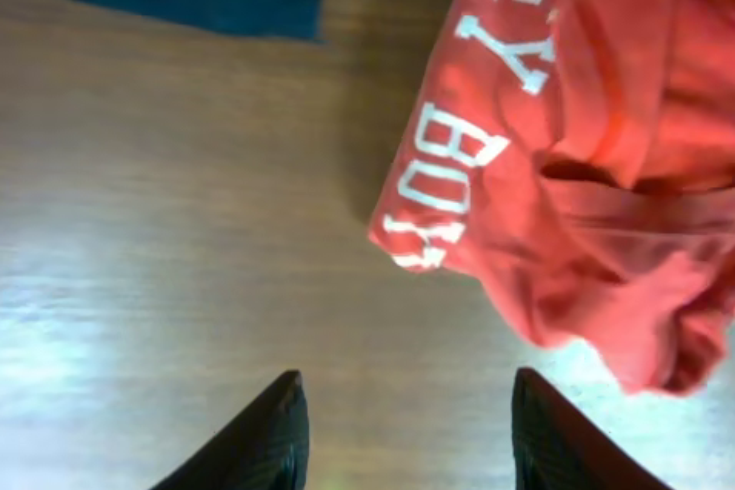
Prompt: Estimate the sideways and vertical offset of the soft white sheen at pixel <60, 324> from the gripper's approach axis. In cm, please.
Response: 18.4 cm left, 9.1 cm down

